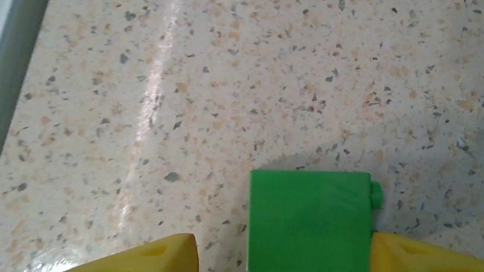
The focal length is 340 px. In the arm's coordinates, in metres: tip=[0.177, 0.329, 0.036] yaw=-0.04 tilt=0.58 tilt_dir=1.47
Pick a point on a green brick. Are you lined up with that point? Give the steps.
Green brick: at (309, 220)
Spot straight below the gripper: (282, 243)
Gap right in the picture ≈ 0.009 m
Gap up in the picture ≈ 0.007 m
Picture right, in the arm's axes = (cos(yaw), sin(yaw)) = (cos(-0.04), sin(-0.04)) = (0.999, -0.040)
Picture up, in the arm's axes = (-sin(yaw), cos(yaw)) = (0.040, 0.999)
Move = gap right * picture right + gap up * picture up = 0.009 * (0.999, -0.040) + 0.007 * (0.040, 0.999) = (0.009, 0.007) m
New position = tip + move = (0.177, 0.329) + (0.009, 0.007) = (0.186, 0.336) m
Distance to move = sqrt(0.009^2 + 0.007^2) = 0.011 m
Lined up (within 0.02 m)? 0.011 < 0.02, so yes
